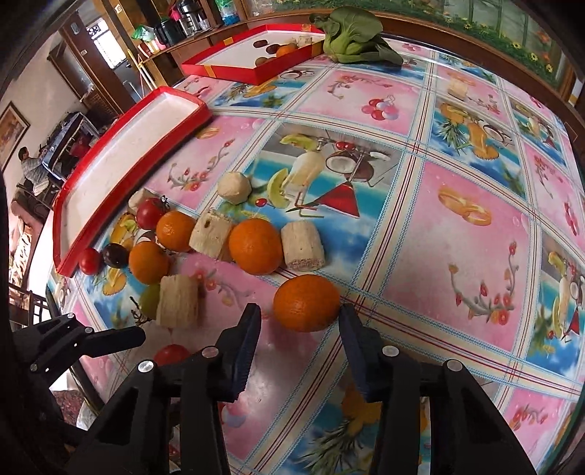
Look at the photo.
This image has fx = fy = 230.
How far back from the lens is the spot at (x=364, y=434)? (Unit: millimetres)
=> 103
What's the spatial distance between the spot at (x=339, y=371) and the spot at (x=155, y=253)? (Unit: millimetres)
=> 155
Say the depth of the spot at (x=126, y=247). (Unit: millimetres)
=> 190
